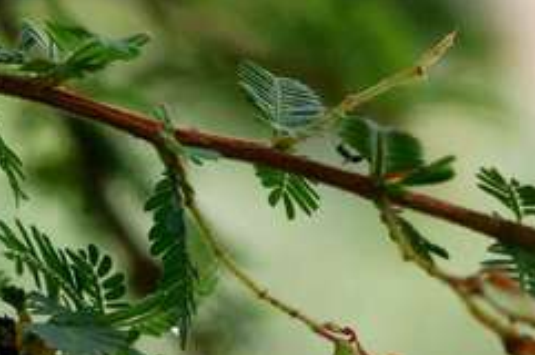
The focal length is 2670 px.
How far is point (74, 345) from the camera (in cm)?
33.1
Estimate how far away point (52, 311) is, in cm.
34.0
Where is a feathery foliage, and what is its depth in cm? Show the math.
Location: (172, 256)
Opposite edges: (167, 169), (183, 342)
Span in the image = sqrt((183 - 167)^2 + (342 - 169)^2) = 174 px
Actual span: about 2.2 cm
Distance = focal length * actual span / span in the image = 2670 * 2.2 / 174 = 33.8 cm
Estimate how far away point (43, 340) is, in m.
0.334
